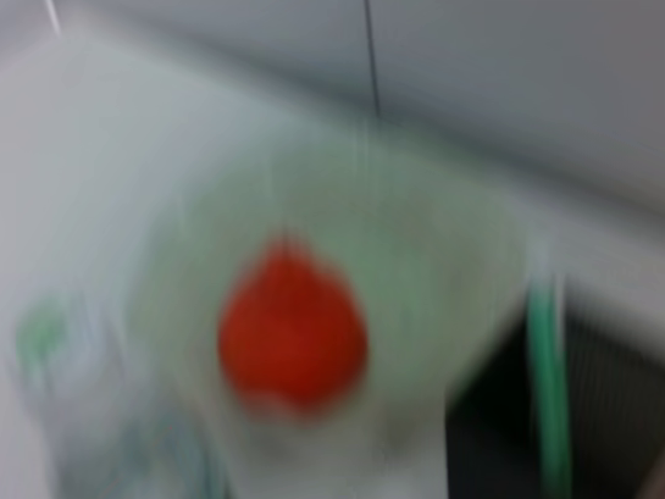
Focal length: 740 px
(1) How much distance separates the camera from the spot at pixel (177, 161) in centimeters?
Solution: The spot at pixel (177, 161) sits about 62.5 cm away.
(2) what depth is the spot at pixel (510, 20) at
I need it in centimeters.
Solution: It's about 46.7 cm away.
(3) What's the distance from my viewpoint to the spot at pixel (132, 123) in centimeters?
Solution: 67.7 cm.
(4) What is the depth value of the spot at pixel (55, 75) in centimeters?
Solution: I'd estimate 76.1 cm.
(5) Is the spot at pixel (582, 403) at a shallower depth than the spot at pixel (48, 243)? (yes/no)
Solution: Yes
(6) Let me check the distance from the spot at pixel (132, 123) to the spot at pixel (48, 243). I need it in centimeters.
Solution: ~15.5 cm
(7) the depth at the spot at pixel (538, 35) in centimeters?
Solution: Its depth is about 46.2 cm.
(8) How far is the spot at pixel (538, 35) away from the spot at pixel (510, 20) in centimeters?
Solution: My estimate is 2.1 cm.
